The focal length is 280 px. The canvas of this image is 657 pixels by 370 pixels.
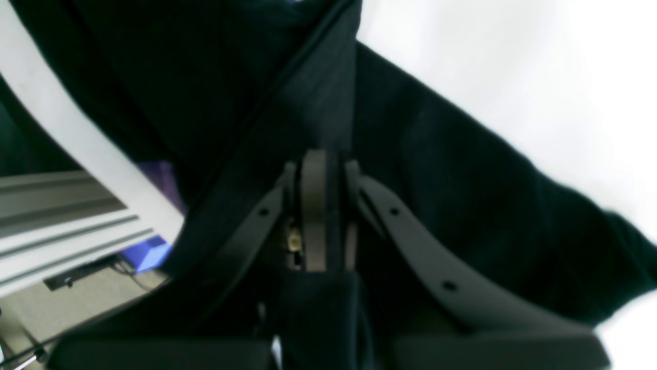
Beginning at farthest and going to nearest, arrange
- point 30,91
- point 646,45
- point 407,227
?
point 30,91 → point 646,45 → point 407,227

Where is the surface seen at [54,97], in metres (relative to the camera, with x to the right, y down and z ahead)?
(-0.205, -0.066, 0.207)

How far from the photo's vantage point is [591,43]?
0.501ft

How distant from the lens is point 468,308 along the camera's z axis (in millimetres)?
50

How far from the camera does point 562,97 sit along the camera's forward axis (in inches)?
6.20

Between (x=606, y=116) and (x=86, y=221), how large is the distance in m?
0.362

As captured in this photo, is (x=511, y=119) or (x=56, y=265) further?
(x=56, y=265)

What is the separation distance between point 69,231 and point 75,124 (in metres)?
0.082

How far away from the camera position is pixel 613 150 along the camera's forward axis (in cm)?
15.7

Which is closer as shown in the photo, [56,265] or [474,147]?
[474,147]

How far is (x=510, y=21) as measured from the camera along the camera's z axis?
15.7 cm

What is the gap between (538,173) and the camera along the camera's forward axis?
156mm

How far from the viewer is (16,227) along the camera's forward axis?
182mm

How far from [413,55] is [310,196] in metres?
0.118

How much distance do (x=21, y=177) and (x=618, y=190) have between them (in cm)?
40.3

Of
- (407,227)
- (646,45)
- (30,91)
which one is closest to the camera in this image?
(407,227)

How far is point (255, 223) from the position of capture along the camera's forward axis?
81 millimetres

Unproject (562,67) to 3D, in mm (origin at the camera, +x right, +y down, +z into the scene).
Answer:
(131, -66, 156)

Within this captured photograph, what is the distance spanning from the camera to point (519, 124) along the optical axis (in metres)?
0.162

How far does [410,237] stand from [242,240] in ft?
0.142

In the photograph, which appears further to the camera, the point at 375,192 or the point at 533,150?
the point at 533,150

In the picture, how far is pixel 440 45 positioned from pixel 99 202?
0.287 meters

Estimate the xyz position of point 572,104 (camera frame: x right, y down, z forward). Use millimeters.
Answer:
(137, -46, 157)
